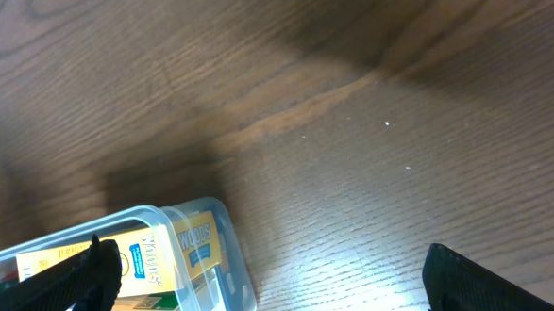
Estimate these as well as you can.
- pixel x=111, y=211 farther than pixel x=423, y=308 by: 77 millimetres
